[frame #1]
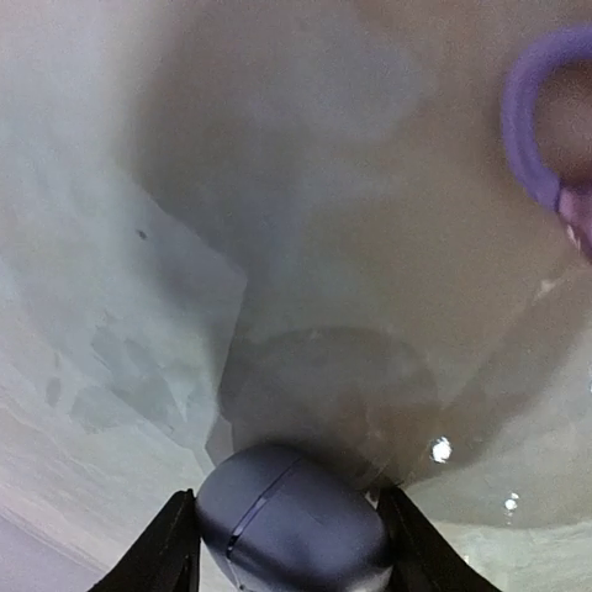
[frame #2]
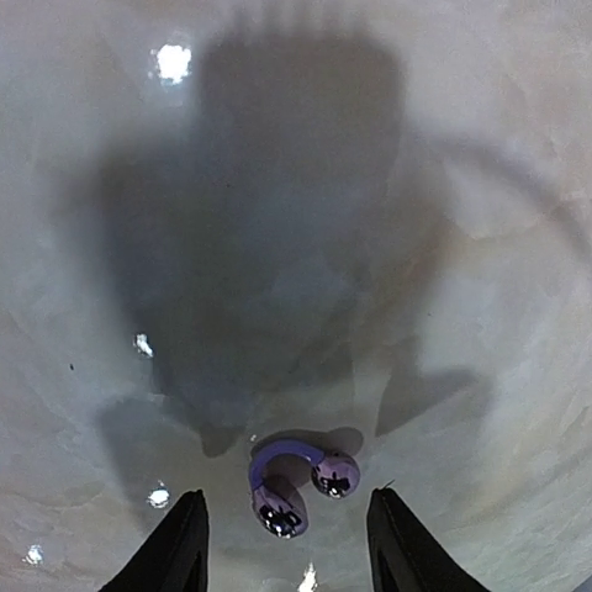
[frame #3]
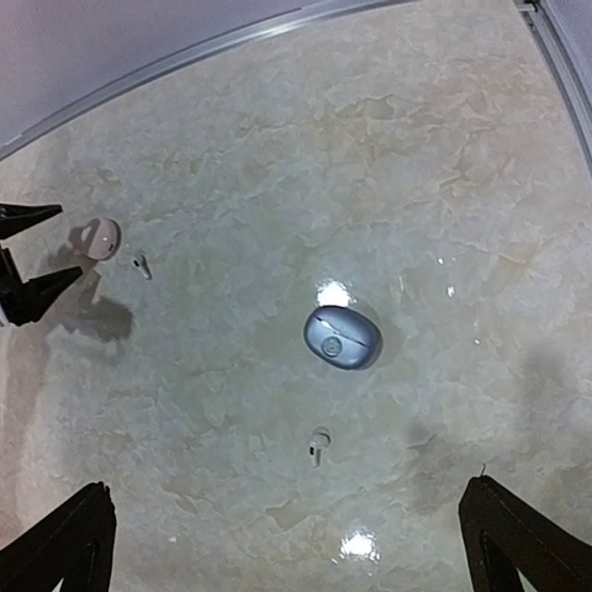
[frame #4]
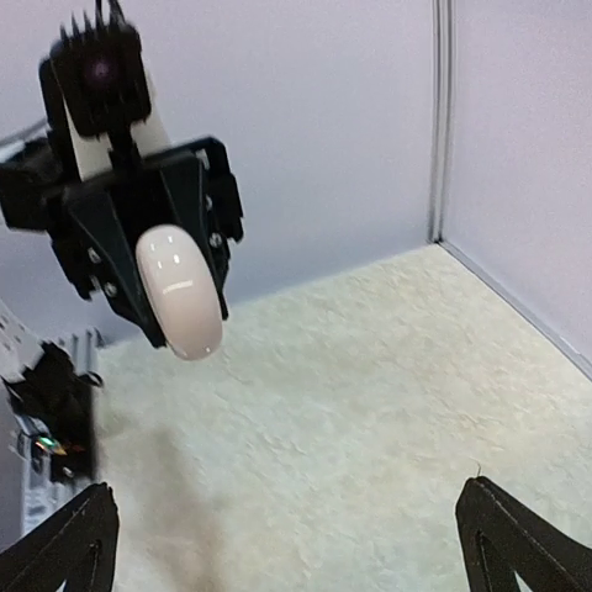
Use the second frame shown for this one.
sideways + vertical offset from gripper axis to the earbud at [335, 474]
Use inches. right by 0.5; up by 0.0
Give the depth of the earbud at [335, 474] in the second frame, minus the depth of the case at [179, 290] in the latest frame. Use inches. -0.9
